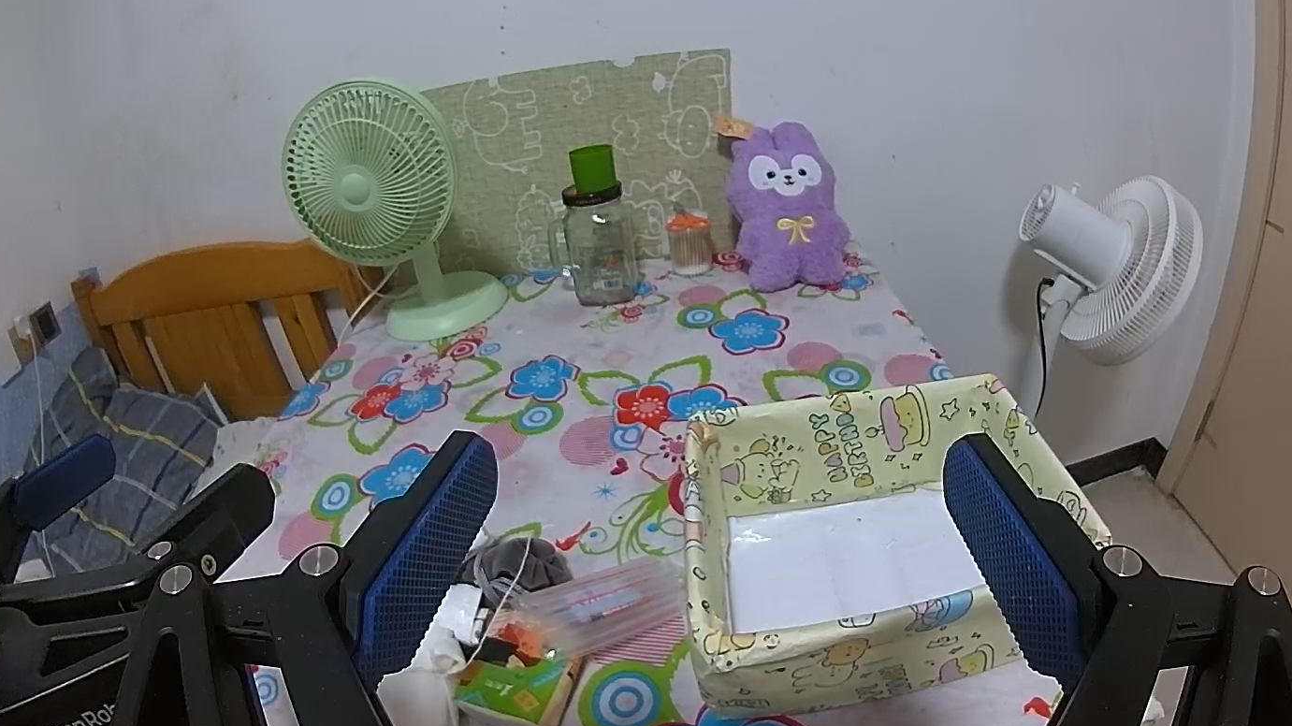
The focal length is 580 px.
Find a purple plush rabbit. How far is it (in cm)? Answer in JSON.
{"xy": [793, 234], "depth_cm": 67.9}
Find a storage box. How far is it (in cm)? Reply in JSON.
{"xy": [876, 445], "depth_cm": 34.1}
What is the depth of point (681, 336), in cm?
61.7
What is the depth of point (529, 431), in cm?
48.0
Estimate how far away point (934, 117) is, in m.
0.78
